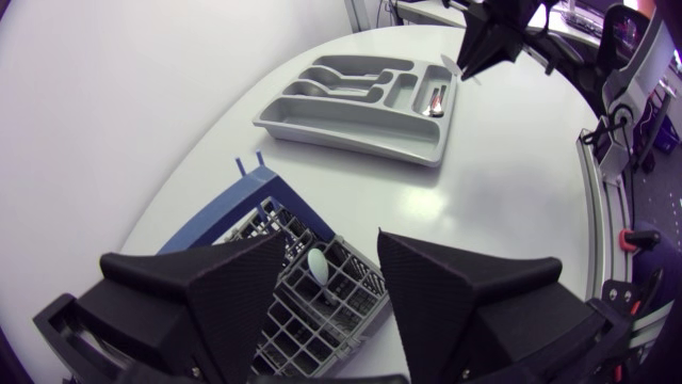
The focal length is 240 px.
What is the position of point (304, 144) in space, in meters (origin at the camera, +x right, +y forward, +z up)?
(-0.051, 0.459, 0.056)

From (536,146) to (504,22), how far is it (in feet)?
0.786

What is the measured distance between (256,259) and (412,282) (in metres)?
0.055

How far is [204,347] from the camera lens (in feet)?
0.146

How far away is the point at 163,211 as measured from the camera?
465 mm

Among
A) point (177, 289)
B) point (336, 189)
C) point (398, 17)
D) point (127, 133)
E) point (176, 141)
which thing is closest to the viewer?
point (177, 289)

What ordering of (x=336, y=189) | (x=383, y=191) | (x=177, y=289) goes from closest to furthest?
(x=177, y=289) < (x=383, y=191) < (x=336, y=189)

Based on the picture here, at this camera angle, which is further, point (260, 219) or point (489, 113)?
point (489, 113)

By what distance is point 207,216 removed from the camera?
4.34 inches

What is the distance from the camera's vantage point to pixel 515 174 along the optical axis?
289mm

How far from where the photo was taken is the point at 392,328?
0.736 ft

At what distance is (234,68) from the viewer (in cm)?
67.1

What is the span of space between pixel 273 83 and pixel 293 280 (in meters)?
0.646

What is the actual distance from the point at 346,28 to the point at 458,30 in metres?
0.681

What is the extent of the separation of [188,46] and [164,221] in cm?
46.1

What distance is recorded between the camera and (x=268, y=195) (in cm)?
12.7

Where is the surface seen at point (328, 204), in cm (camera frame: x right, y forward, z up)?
(-0.3, 35.8, -4.5)

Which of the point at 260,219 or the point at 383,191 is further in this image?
the point at 383,191

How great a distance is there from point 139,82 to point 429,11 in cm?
113.2

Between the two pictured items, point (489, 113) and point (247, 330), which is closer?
point (247, 330)

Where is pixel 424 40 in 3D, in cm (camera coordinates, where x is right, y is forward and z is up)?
(29.5, 63.6, 42.2)

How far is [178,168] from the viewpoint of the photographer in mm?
557

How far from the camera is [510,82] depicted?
41.6 cm
